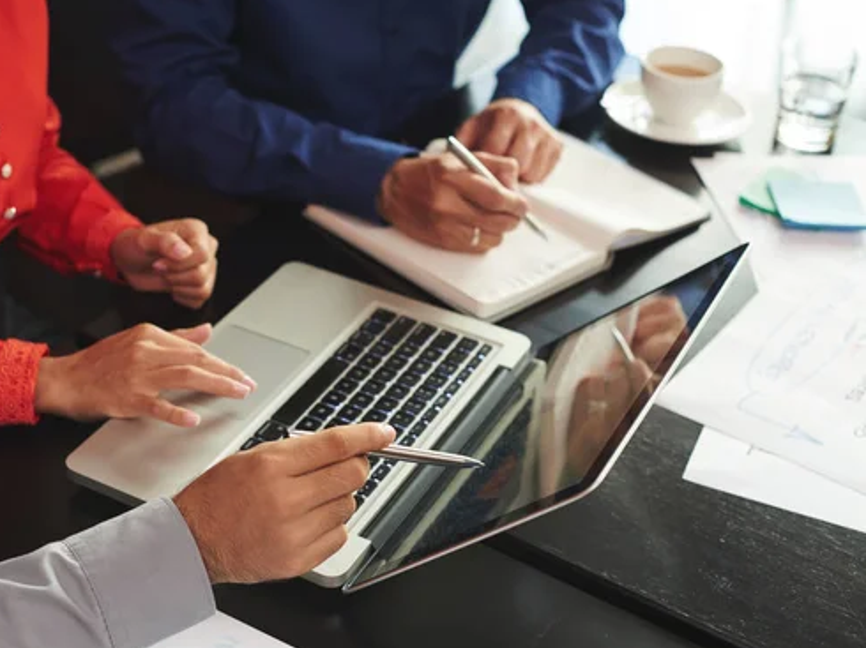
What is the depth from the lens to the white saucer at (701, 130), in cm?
143.7
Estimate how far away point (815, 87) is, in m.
1.40
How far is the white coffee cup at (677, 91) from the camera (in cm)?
141.2
